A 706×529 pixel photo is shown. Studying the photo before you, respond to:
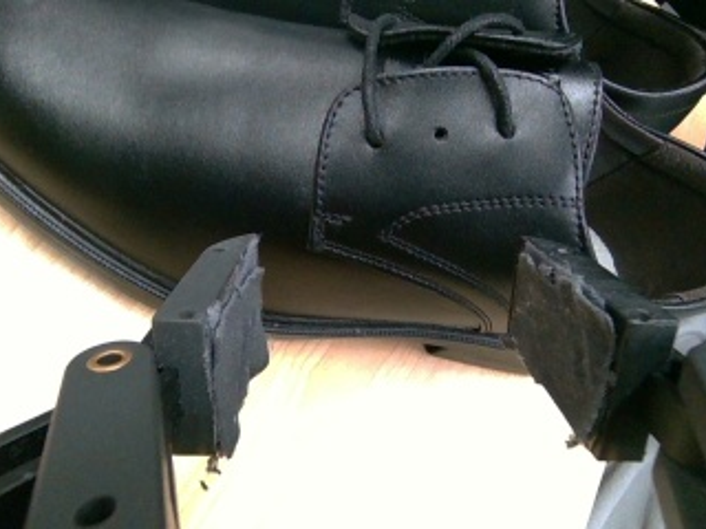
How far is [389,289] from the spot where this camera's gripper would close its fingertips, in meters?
0.038

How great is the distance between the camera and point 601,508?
21.5 centimetres

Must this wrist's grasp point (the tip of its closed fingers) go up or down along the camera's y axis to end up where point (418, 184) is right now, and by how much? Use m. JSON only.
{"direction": "up", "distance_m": 0.024}

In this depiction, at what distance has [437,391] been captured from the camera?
0.660ft

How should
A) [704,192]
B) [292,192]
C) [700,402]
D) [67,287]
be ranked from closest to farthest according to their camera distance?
[700,402] → [292,192] → [67,287] → [704,192]

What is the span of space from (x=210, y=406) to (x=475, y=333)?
119 millimetres

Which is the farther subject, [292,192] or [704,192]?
[704,192]

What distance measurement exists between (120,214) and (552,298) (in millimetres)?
122

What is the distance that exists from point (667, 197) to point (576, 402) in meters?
0.143

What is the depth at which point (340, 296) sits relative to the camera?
15.3 centimetres

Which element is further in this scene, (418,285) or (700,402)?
(418,285)

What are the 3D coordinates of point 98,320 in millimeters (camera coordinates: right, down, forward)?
(-85, 19, 157)

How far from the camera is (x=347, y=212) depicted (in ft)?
0.449

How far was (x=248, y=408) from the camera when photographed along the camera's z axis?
0.167m

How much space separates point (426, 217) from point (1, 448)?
107 millimetres

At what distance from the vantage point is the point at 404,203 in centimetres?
13.5

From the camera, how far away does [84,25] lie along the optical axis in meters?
0.141

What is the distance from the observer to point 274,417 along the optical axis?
0.557 ft

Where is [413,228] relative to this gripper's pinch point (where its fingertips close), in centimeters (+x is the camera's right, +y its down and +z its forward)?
(1.0, -1.2, 2.5)

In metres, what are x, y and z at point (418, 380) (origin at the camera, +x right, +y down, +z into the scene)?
(0.027, 0.048, 0.199)

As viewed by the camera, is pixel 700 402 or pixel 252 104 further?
pixel 252 104

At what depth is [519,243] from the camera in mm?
124

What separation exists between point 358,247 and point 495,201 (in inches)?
1.60

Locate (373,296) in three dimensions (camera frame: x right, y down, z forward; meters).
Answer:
(0.007, 0.010, 0.152)

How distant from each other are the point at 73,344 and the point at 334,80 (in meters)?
0.116

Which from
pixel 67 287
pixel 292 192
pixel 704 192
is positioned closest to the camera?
pixel 292 192

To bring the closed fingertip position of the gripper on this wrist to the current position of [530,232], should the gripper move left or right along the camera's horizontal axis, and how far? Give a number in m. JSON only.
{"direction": "right", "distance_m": 0.038}
